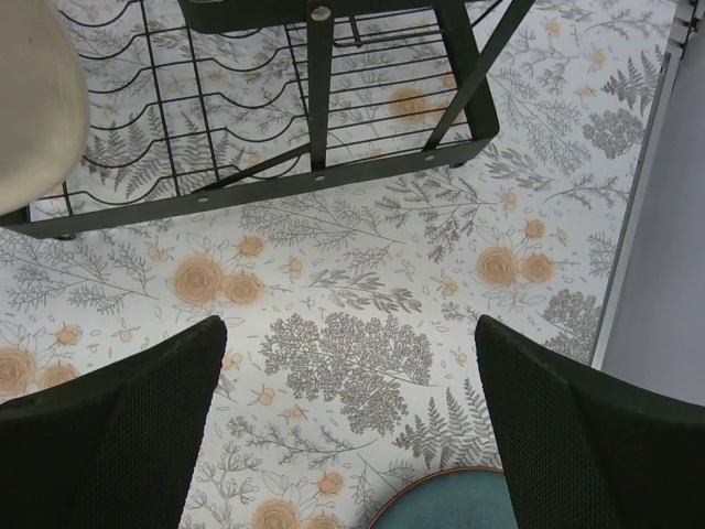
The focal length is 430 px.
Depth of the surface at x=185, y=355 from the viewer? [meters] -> 0.113 m.
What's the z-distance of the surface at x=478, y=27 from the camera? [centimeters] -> Its depth is about 45.2 cm.
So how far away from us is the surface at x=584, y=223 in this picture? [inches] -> 17.0 in from the camera.
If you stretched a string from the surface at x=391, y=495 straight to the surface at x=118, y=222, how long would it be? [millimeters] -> Looks like 328 mm.
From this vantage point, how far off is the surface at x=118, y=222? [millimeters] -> Close to 352 mm.
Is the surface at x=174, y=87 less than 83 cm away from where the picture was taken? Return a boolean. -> true
